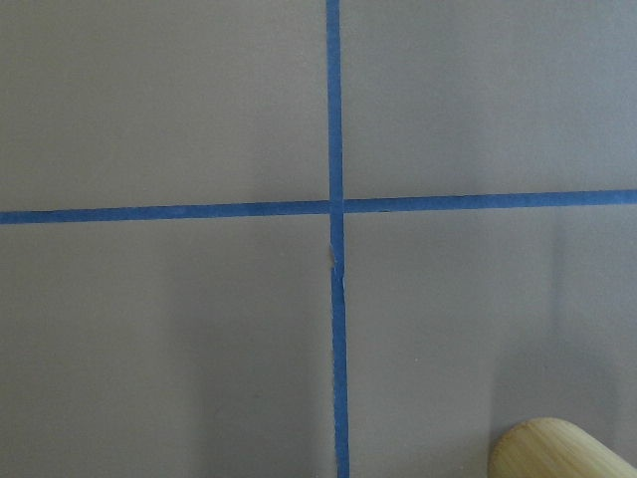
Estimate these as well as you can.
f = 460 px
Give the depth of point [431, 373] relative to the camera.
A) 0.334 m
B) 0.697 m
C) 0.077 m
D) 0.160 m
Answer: A
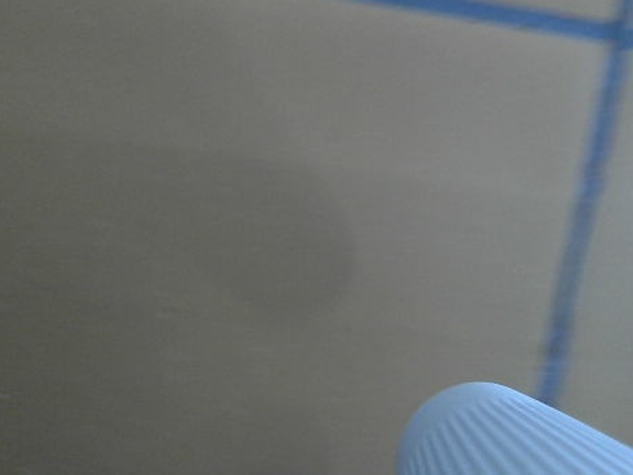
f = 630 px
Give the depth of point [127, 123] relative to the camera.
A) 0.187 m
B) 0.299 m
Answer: B
